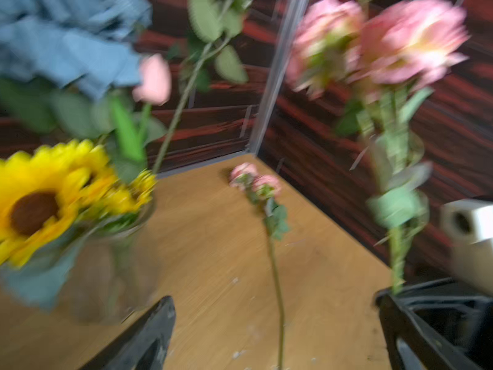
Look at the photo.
Input: A card covers exactly one half of the image, left or right. Which half must it be if the pink bloom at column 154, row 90 is showing?
Output: right
Input: From the camera's view, is it false that the long green leaf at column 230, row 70 is to the right of the gripper?
Output: yes
Input: From the camera's spot, on which side of the pink bloom should I tell someone to look for the long green leaf, left or right?
Output: right
